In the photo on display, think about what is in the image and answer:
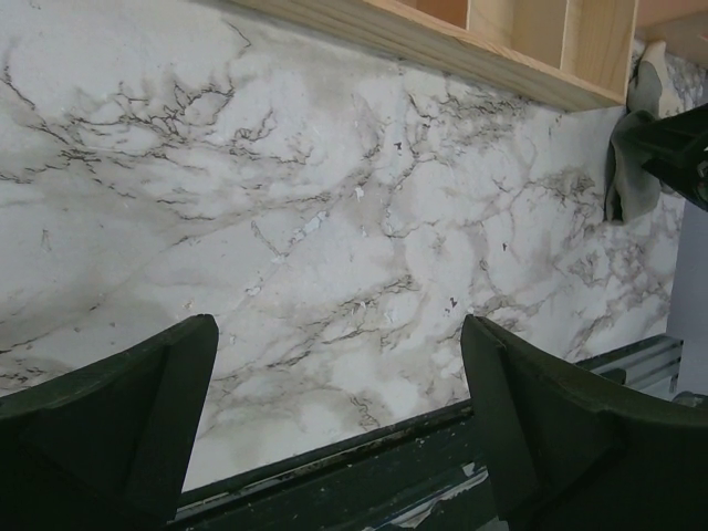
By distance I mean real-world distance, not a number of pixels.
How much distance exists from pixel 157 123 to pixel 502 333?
18.7cm

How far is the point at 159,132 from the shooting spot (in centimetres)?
21.1

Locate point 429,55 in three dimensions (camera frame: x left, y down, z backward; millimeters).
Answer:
(-48, -142, -285)

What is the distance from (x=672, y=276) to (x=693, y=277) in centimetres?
4.1

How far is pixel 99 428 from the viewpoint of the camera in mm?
81

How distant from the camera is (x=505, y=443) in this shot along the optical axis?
0.359 ft

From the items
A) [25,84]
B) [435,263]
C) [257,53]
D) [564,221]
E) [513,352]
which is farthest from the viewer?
[564,221]

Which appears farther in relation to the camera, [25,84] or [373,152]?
[373,152]

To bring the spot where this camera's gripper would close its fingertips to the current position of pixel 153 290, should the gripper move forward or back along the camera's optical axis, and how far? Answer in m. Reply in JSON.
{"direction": "forward", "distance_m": 0.070}

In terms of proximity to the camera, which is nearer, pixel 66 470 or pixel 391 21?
pixel 66 470

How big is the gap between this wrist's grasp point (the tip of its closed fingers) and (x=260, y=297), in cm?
11.8

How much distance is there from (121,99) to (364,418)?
0.252m

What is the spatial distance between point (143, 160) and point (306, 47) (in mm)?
115

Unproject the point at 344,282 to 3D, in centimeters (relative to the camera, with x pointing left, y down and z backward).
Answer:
(0.9, 0.8, -29.1)

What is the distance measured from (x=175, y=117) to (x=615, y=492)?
226mm

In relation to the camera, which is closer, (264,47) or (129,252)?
(129,252)

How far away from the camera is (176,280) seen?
22.6 cm

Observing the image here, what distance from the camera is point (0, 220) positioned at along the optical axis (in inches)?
7.07

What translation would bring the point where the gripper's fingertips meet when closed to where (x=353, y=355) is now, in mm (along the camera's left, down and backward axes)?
(-4, 41, -156)

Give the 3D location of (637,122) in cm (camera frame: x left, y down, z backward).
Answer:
(-31.6, -16.8, -48.4)

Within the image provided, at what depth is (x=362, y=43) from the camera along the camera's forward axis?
0.885 feet

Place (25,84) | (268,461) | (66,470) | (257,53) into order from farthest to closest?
(268,461)
(257,53)
(25,84)
(66,470)

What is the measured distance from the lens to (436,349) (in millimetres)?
356

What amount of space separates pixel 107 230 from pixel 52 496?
16.1 cm

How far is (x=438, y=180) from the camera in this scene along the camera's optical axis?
330 mm

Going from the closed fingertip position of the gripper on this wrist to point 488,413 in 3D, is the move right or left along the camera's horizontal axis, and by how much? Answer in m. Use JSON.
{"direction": "right", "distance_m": 0.044}

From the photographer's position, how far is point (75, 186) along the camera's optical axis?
0.635 feet
